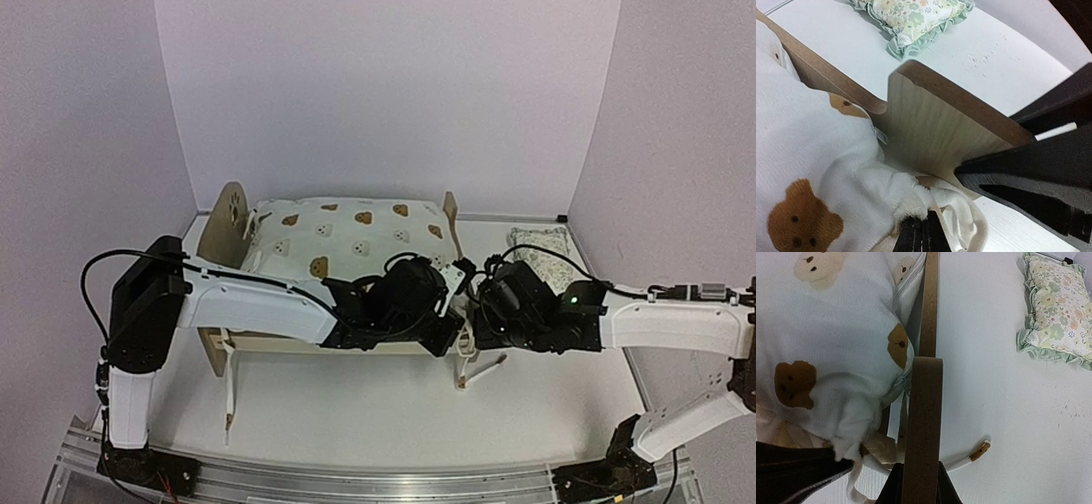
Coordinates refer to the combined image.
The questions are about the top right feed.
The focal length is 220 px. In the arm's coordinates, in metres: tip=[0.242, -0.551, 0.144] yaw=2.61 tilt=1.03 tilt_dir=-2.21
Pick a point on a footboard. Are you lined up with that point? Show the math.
Footboard: pixel (936, 126)
Where the gripper would land, going straight down: (903, 228)
Error right in the image ~ 0.003 m
Error up in the image ~ 0.042 m
Image right, in the arm's axes = (cos(yaw), sin(yaw)) = (cos(2.61), sin(2.61)) = (-0.862, 0.507)
Image up, in the arm's axes = (-sin(yaw), cos(yaw)) = (-0.507, -0.862)
Move = error right * image right + error up * image up = 0.003 * (-0.862, 0.507) + 0.042 * (-0.507, -0.862) = (-0.024, -0.035) m
Goal = tip + move = (0.242, -0.551) + (-0.024, -0.035) = (0.218, -0.586) m
Length of the move = sqrt((-0.024)**2 + (-0.035)**2) = 0.042 m
Lined up (within 0.02 m)? 0.042 >= 0.02, so no
